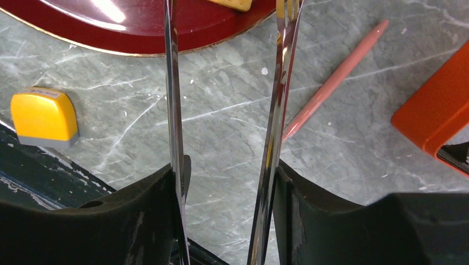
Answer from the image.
The plate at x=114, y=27 sideways from the fingers: how far? In millimetres, please. Number only. Positive means right.
-94
The gripper needs to line up with the orange box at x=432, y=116; what side-to-side move does that take? In millimetres, please. Number only. Positive means right.
191
would 70 mm of forward travel leave the gripper short of the plate
Yes
How far away along the pointing direction is the orange box from the gripper fingertips? In millimetres, please. Number only.
77
